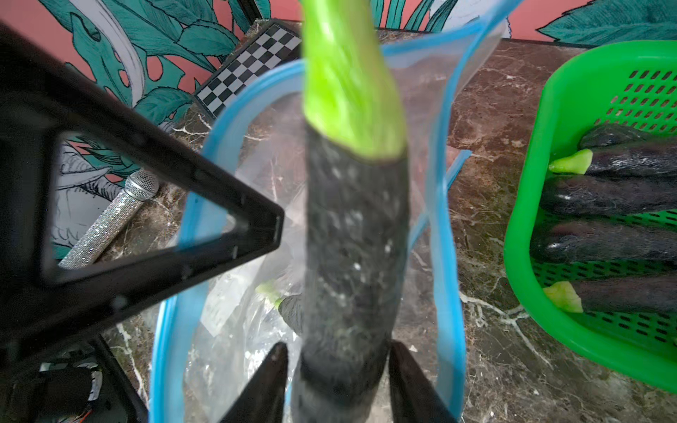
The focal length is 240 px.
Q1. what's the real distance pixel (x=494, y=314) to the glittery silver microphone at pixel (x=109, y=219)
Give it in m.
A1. Roughly 0.633m

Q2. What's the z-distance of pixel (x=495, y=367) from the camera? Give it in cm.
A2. Roughly 23.9cm

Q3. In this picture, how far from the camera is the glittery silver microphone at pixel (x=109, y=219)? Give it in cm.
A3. Roughly 44.6cm

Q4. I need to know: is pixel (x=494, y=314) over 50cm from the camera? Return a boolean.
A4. False

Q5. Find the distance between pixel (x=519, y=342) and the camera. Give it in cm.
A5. Roughly 24.1cm

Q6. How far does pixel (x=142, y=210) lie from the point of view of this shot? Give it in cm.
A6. Roughly 47.6cm

